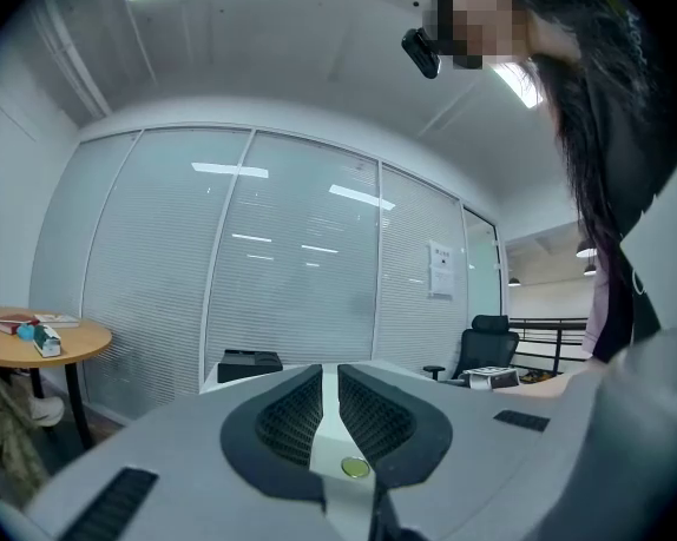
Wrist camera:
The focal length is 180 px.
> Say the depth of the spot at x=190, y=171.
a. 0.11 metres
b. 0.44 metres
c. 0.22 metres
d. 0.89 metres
d
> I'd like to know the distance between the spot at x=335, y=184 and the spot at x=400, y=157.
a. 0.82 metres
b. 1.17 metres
a
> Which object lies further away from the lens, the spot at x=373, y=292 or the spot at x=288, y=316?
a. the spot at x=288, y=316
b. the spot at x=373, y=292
b
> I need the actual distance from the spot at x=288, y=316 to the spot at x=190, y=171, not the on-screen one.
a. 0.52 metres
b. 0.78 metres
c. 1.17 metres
c
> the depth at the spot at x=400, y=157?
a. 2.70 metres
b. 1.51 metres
b
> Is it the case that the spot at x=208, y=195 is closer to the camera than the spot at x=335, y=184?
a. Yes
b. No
a
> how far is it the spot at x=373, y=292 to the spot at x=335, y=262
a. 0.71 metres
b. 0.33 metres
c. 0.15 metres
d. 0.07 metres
b
